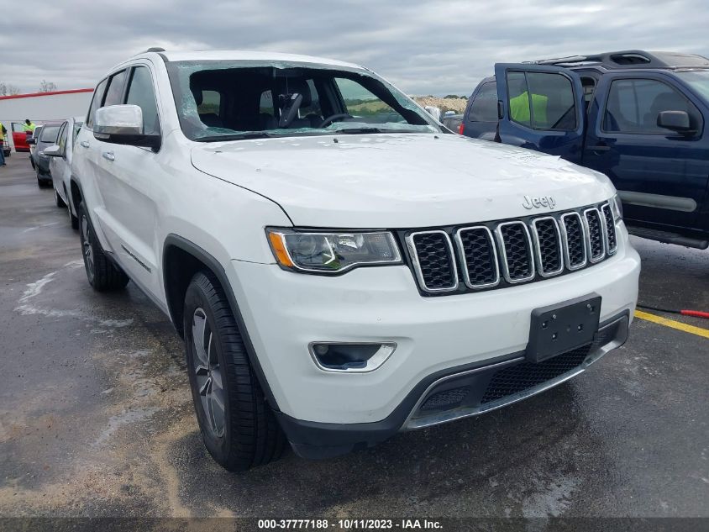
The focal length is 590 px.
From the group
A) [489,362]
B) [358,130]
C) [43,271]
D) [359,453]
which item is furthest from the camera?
[43,271]

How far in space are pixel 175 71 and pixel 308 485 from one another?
2207 mm

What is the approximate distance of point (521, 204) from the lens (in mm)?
2129

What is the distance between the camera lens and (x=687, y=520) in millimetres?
2157

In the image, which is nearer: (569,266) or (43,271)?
(569,266)

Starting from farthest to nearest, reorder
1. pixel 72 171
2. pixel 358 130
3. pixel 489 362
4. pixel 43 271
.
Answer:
pixel 43 271 > pixel 72 171 > pixel 358 130 > pixel 489 362

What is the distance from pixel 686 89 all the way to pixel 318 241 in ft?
14.8

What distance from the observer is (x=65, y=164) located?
704 centimetres

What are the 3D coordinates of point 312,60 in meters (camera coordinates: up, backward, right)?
(1.34, -3.88, -0.28)

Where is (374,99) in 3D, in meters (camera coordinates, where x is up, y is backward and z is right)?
(1.06, -3.81, 0.13)

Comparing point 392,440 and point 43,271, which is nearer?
point 392,440

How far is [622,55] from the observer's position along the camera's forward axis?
6029 mm

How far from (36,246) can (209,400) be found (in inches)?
228

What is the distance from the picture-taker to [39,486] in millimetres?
2423

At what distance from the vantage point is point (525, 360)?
2.06 meters

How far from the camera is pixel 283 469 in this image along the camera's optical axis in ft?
8.21

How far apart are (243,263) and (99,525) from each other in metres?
1.15

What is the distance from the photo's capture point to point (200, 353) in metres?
2.52

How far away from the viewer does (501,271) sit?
207cm

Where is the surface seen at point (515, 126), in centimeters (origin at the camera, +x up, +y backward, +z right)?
(149, -634, 171)

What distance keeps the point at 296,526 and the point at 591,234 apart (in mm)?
1635

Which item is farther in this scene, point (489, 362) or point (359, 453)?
point (359, 453)

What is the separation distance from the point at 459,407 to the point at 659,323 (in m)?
2.69
